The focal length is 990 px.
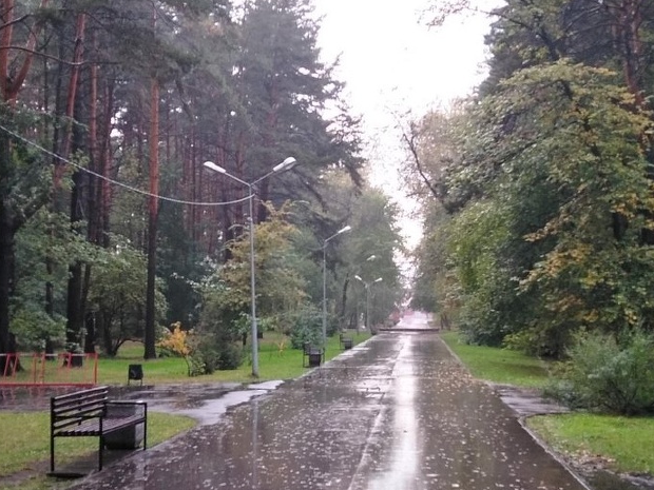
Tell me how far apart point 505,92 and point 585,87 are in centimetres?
407

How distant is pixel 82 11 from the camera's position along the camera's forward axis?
27084 millimetres

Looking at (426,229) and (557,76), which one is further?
(426,229)

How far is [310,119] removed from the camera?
53.7 m

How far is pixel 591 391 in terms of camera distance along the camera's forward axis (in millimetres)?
19095

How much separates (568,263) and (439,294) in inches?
1388

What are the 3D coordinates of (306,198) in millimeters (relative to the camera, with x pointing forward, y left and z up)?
(59620, 1279, 2770)

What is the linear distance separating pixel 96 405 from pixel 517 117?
19.2m

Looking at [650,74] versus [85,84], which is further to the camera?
[85,84]

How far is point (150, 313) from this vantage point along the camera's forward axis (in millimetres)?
38044

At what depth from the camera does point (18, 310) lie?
111 feet

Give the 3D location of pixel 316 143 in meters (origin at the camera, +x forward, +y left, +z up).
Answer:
(53.94, 0.58, 5.48)

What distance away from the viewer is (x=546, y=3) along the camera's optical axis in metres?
27.9

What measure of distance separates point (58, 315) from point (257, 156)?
1813 cm

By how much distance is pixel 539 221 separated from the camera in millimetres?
31950

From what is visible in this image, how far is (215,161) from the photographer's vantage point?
180 feet

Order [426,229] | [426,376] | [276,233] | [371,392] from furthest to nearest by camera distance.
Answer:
[426,229]
[276,233]
[426,376]
[371,392]

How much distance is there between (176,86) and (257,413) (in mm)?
18384

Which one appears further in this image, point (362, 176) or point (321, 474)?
point (362, 176)

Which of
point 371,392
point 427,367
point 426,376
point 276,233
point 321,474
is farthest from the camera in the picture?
point 276,233

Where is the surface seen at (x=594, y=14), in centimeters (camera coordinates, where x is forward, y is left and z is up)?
(2955, -778, 673)

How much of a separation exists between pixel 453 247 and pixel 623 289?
7.95 meters

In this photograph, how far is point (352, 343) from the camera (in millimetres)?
61660
